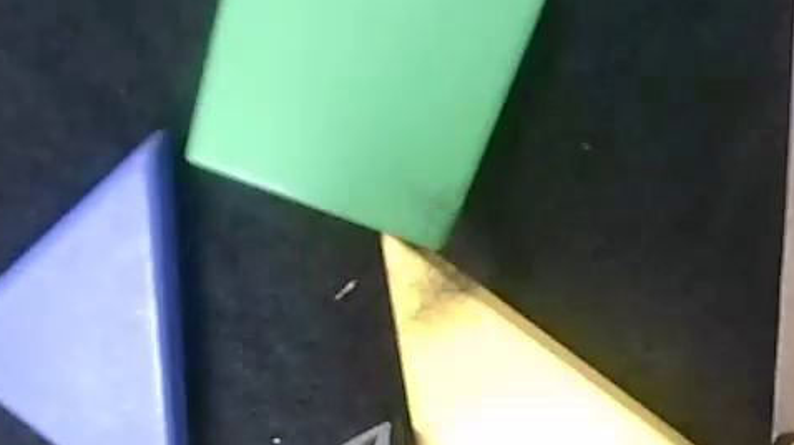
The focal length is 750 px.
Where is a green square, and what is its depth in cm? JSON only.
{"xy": [362, 90], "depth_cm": 9.1}
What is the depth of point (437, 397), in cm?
11.6
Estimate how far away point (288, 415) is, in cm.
12.2
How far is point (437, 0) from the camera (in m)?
0.087
